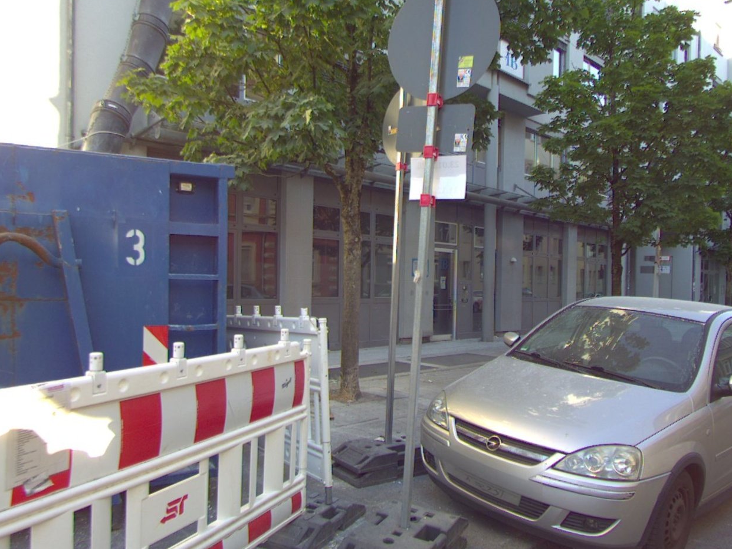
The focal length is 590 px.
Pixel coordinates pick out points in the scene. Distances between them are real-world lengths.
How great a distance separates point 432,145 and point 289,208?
335 inches

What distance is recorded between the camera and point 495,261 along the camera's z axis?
54.8ft

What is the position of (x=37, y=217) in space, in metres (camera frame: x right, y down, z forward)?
(-1.79, -0.30, 3.16)

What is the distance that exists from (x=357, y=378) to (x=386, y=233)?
6.22 m

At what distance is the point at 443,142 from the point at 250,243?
1606 centimetres

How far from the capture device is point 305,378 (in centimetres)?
840

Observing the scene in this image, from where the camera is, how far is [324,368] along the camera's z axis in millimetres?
9433

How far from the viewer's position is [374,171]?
1135 cm

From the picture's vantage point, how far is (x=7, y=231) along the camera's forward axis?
3.08 metres

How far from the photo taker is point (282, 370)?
9.16 meters

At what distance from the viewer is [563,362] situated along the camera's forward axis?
4.13 meters

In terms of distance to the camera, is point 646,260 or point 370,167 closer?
point 370,167

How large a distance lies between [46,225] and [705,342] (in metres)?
4.13

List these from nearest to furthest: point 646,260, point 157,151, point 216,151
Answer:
point 216,151
point 157,151
point 646,260

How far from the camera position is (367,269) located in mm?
12949

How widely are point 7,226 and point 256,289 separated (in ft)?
26.1

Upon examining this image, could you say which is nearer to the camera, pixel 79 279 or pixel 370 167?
pixel 79 279

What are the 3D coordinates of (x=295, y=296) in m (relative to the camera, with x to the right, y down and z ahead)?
(-1.39, 0.41, 11.42)

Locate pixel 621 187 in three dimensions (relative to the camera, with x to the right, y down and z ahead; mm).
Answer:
(4744, -1548, 10999)

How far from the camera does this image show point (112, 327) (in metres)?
3.36

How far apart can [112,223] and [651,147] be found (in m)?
11.3

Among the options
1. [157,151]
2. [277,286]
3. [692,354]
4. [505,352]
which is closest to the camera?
[692,354]

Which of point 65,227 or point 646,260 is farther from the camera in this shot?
point 646,260
